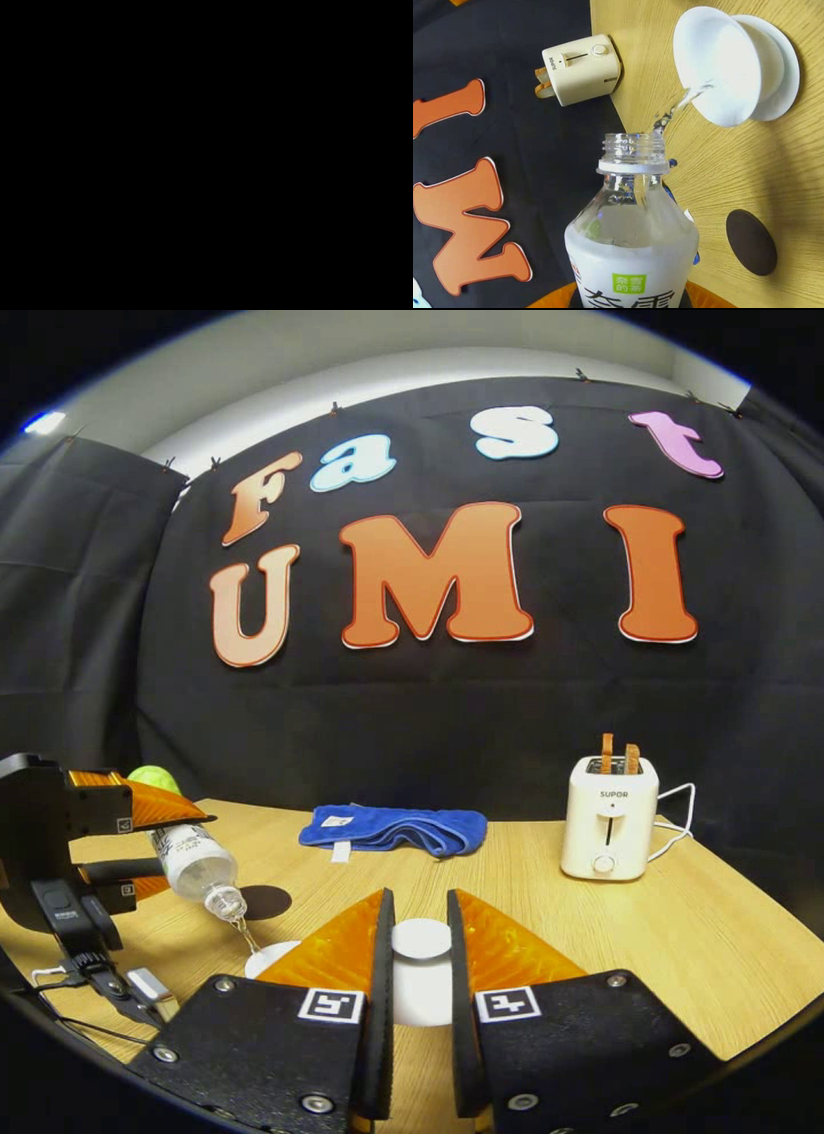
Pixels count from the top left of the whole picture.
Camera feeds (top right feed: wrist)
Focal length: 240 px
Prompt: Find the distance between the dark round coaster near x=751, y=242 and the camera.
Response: 21.5 centimeters

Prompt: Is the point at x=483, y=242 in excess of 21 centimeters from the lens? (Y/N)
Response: Y

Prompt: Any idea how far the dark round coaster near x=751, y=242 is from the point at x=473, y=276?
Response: 63.5 centimeters

